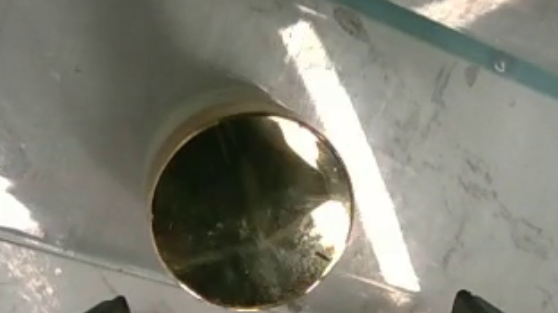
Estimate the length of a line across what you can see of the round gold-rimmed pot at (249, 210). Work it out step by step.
Physical size ≈ 5.4 cm
Edges: (175, 276), (319, 132)
Size in the image = √((319 − 175)² + (276 − 132)²) = 204 px
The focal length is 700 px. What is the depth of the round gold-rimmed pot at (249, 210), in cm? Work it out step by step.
Depth = focal length × physical size / size in the image = 700 × 5.4 / 204 = 18.5 cm
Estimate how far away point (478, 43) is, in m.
0.241
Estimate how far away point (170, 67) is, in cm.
22.1
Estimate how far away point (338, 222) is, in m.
0.191
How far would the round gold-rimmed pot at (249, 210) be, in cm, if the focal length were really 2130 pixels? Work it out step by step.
Depth = focal length × physical size / size in the image = 2130 × 5.4 / 204 = 56.4 cm
